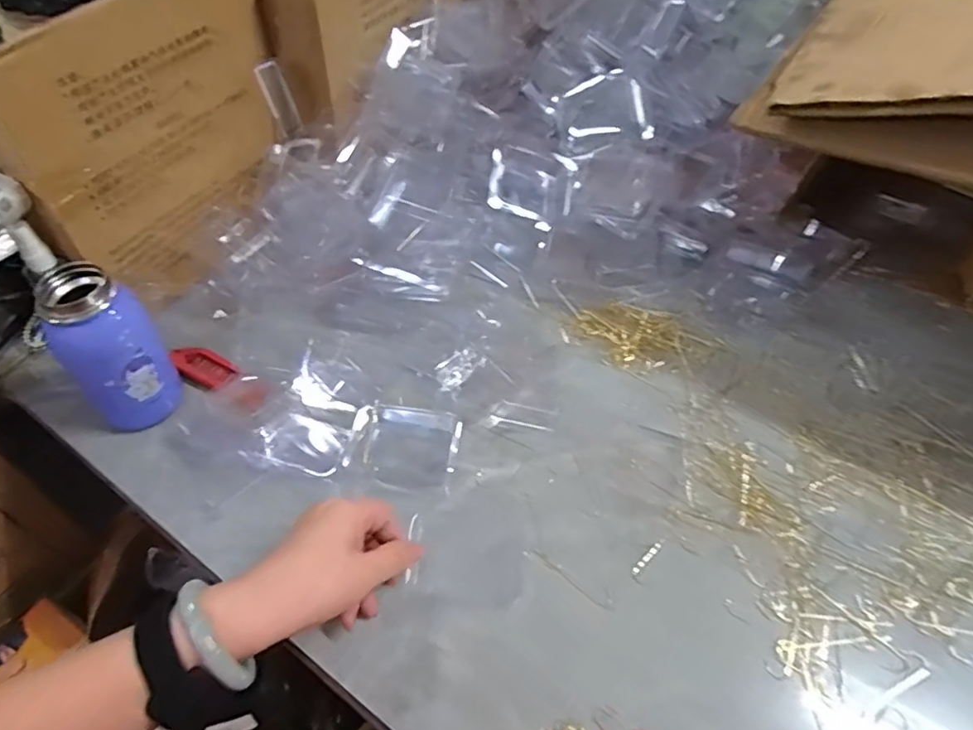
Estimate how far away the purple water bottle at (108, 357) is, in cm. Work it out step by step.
Opposite edges: (48, 270), (162, 421)
True span ≈ 15.7 cm
Span in pixels = √((162 - 48)² + (421 - 270)²) = 189 px
Focal length ≈ 590 px
Depth = focal length · true span / span in pixels = 590 · 15.7 / 189 = 49.0 cm
